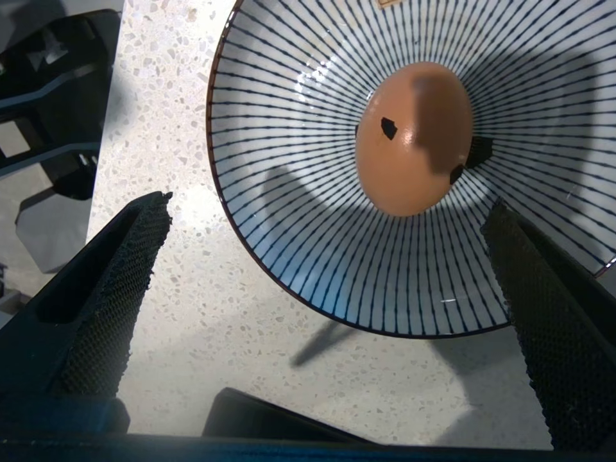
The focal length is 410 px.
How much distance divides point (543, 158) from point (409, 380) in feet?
0.450

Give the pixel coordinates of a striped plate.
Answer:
(273,269)

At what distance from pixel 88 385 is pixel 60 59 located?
2.884 ft

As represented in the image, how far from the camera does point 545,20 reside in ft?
0.501

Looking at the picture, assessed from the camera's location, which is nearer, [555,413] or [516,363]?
[555,413]

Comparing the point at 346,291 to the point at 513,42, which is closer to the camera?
the point at 513,42

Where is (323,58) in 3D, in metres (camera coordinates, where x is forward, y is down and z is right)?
(0.173, -0.072, 0.006)

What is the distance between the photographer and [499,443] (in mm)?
242

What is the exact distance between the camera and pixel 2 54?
770 mm

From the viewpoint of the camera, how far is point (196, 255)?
8.94 inches

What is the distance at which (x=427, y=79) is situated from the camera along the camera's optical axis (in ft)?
0.471

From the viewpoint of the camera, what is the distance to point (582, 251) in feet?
0.560

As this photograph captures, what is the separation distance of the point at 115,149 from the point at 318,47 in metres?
0.118

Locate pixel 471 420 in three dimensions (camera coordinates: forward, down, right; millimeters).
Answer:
(238, 108, 93)

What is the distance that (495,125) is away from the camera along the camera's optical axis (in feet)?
0.587

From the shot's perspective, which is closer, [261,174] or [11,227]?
[261,174]

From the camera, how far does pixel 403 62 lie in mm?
170

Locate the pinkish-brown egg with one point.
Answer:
(413,138)

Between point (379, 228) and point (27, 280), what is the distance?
51.67 inches
